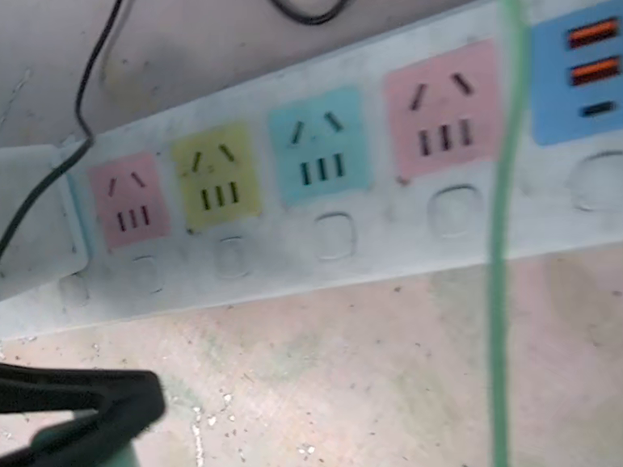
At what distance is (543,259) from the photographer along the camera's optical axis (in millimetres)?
234

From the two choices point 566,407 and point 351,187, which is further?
point 566,407

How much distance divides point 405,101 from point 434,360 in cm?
10.3

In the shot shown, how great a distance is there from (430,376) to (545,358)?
0.142 ft

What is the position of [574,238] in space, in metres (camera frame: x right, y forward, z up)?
(0.082, 0.202, -0.004)

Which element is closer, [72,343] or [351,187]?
[351,187]

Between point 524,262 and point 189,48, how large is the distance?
0.527 feet

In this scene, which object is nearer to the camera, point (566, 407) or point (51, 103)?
point (566, 407)

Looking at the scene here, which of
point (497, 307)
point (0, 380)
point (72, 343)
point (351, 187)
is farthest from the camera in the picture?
point (72, 343)

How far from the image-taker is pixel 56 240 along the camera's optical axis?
219 millimetres

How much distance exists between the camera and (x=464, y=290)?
241mm

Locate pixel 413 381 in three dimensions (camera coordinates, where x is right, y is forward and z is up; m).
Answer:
(0.043, 0.249, -0.063)

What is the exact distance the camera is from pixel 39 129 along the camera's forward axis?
269 mm

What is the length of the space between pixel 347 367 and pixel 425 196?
8.5 centimetres

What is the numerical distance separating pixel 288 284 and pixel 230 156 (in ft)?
0.173

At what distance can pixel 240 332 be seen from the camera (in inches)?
10.31

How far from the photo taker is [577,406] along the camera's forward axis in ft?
0.781

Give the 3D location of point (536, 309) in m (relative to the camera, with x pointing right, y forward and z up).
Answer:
(0.085, 0.236, -0.030)

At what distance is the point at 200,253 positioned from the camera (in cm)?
22.8

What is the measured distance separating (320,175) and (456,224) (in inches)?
1.96

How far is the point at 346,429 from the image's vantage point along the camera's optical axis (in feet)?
0.847

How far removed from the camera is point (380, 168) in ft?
0.691

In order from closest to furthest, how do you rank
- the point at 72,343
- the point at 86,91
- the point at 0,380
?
1. the point at 0,380
2. the point at 86,91
3. the point at 72,343
